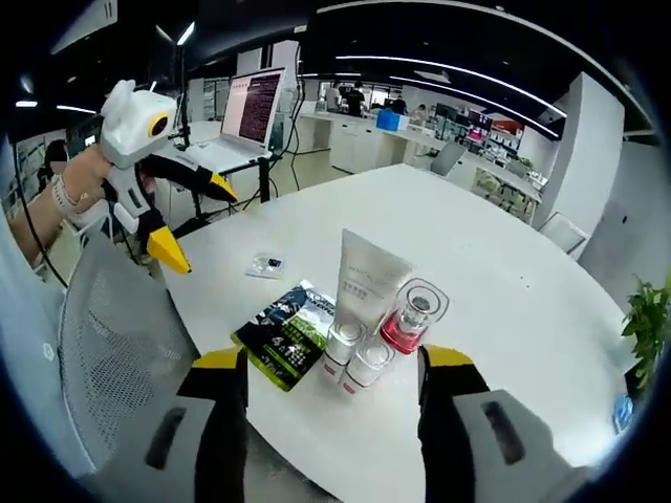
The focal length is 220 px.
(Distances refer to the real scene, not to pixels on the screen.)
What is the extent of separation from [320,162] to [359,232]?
3116 millimetres

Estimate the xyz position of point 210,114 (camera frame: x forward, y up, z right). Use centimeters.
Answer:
(378.7, 313.9, -281.9)

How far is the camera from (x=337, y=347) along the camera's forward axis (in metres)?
0.176

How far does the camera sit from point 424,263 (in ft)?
1.450

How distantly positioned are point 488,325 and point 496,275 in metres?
0.182

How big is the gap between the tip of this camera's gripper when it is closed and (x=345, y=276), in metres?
0.065

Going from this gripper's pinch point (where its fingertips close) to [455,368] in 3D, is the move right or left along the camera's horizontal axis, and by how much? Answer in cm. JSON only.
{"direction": "right", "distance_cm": 4.1}

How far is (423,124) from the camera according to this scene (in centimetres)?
441.9

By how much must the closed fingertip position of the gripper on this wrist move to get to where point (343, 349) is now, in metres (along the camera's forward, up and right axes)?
(0.045, -0.027, -0.003)

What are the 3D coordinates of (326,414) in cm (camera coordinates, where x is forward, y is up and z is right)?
(20.5, -18.9, -0.7)

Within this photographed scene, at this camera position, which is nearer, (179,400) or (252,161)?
(179,400)

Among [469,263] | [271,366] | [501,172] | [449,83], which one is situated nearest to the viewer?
[271,366]

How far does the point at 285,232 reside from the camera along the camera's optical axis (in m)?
0.480

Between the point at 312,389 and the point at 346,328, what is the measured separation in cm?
12.0

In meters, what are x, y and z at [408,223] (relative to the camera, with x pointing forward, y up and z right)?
(0.568, 0.074, 0.203)

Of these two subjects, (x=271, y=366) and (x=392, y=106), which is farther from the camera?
(x=392, y=106)

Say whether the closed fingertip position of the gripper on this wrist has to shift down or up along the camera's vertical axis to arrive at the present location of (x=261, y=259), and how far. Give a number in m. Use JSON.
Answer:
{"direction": "up", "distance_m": 0.040}

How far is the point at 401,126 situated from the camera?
2513 millimetres

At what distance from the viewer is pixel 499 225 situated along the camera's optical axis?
666 mm

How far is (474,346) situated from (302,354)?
0.894ft

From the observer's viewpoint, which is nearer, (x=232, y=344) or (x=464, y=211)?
(x=232, y=344)

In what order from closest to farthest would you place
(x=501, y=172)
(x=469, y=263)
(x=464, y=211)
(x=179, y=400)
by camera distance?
(x=179, y=400), (x=469, y=263), (x=464, y=211), (x=501, y=172)

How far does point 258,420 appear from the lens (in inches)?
7.33

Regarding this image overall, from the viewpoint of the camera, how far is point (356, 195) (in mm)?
672

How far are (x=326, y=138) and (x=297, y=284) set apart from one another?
3.908m

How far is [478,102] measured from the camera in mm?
3504

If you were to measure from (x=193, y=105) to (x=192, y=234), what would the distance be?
5319mm
